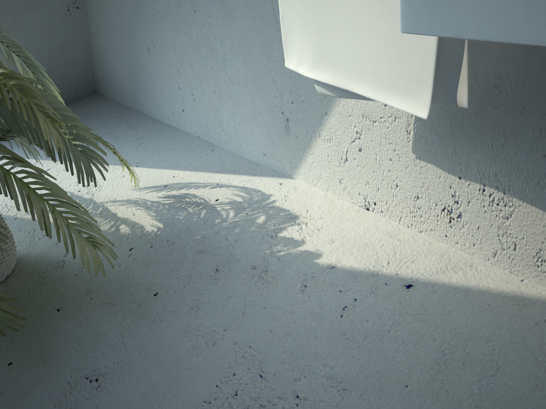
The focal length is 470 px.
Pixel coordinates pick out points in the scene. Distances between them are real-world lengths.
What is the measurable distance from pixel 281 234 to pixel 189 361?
494 millimetres

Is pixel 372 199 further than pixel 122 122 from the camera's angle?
No

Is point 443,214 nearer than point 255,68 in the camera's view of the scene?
Yes

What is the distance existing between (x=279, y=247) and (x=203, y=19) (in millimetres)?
877

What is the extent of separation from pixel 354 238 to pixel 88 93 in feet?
7.56

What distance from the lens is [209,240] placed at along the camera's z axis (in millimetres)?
1482

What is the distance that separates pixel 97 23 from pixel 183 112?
784 millimetres

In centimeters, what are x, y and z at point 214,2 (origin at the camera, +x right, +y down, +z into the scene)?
(-20, -68, 158)

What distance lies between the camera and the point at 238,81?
170 cm

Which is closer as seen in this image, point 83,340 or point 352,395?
point 352,395

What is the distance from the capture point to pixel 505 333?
102 centimetres

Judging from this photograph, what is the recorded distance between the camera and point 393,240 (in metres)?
1.33

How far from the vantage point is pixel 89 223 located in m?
1.20

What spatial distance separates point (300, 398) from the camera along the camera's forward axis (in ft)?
3.18

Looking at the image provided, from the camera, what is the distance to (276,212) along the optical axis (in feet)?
5.09

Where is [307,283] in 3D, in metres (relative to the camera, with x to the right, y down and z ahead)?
(0.09, 0.21, 1.25)

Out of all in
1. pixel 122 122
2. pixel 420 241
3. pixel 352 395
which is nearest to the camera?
pixel 352 395

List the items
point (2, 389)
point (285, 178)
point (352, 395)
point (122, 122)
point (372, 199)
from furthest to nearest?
point (122, 122) > point (285, 178) > point (372, 199) > point (2, 389) > point (352, 395)

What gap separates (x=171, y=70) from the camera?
2.07 metres

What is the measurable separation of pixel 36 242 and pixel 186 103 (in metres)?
0.86

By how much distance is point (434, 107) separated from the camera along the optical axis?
1.11m

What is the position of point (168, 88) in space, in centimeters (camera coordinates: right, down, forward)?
(-48, -54, 217)

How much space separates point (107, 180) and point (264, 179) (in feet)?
2.27
